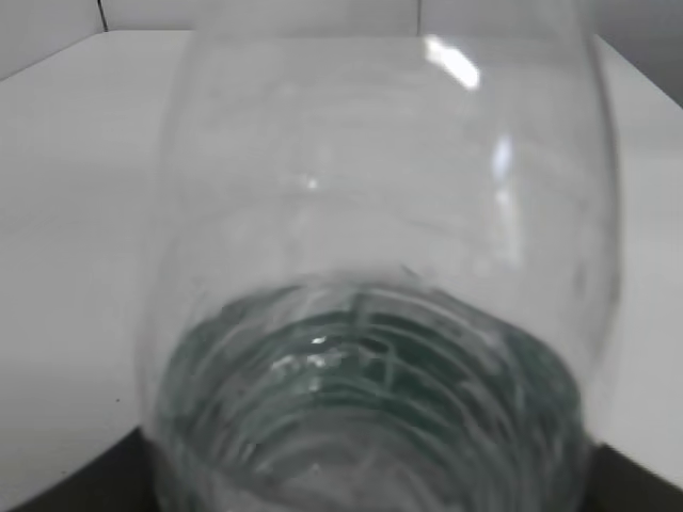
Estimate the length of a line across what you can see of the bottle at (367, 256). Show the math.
True size: about 22.7 cm
Edge pixels: (151, 256), (617, 256)
Size in pixels = 617 - 151 = 466 px
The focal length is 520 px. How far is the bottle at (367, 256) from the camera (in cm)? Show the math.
Depth = focal length * true size / size in pixels = 520 * 22.7 / 466 = 25.3 cm
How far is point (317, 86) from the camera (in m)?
0.431
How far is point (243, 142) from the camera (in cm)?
35.8
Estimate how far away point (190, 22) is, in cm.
61.8
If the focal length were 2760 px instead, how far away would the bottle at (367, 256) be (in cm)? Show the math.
Depth = focal length * true size / size in pixels = 2760 * 22.7 / 466 = 134.4 cm
